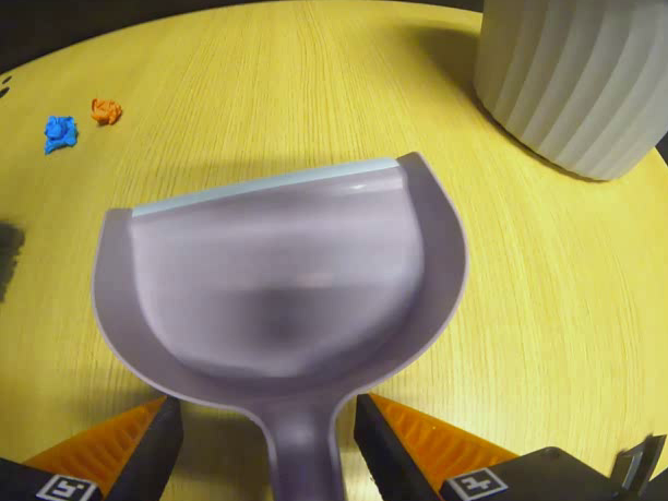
**Question:** What depth would a depth sensor at the camera report for pixel column 109, row 190?
**Answer:** around 22.0 cm

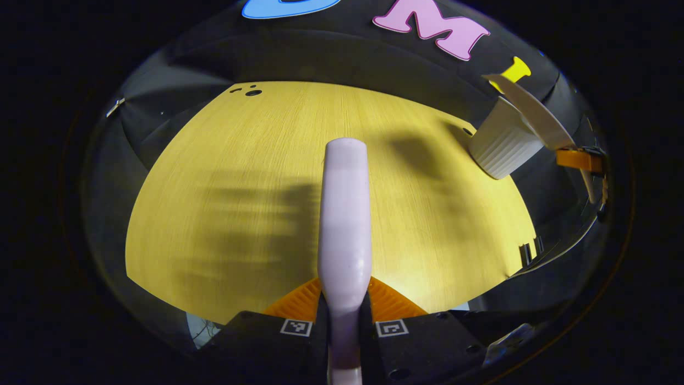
**Question:** What depth would a depth sensor at the camera report for pixel column 227, row 296?
**Answer:** around 14.2 cm

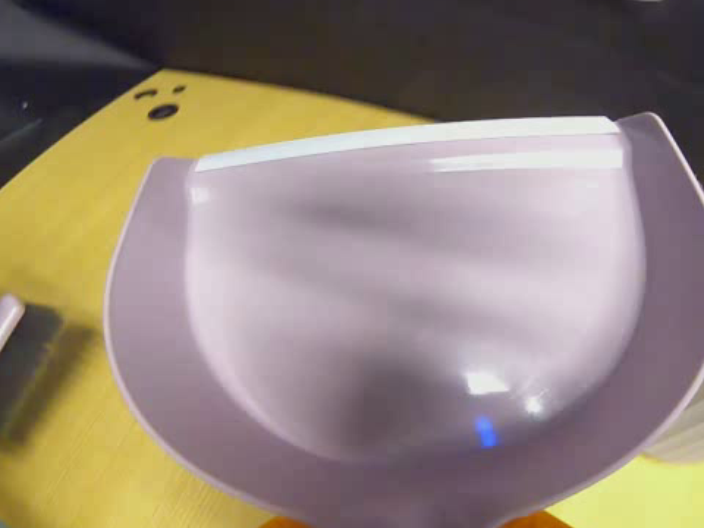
**Question:** What depth would a depth sensor at the camera report for pixel column 57, row 157?
**Answer:** around 58.9 cm

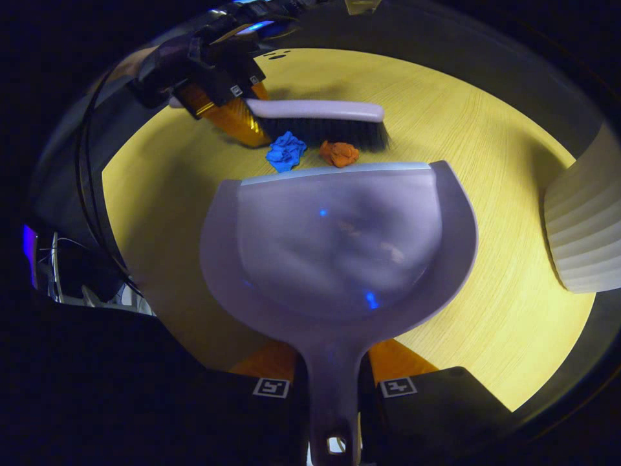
**Question:** What depth would a depth sensor at the camera report for pixel column 502, row 286?
**Answer:** around 12.1 cm

